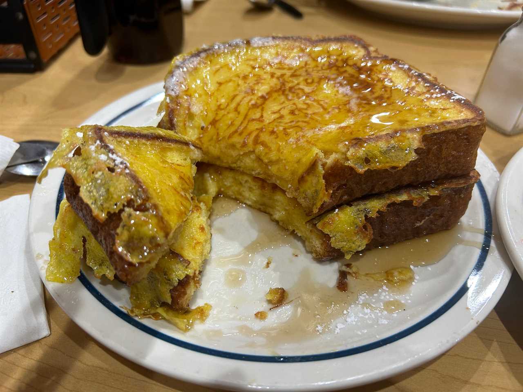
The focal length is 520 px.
farther from camera (the stack of french toast seen at (264, 158) vs the silver utensil seen at (31, 157)): the silver utensil
farther from camera (the surface at (419, 228) vs the surface at (101, 301)): the surface at (419, 228)
farther from camera (the surface at (5, 74) vs the surface at (259, 107)): the surface at (5, 74)
distance from the surface at (419, 228) to the stack of french toast seen at (264, 158): 0.083 metres
the silver utensil seen at (31, 157) to the surface at (101, 301) dist: 0.114 metres
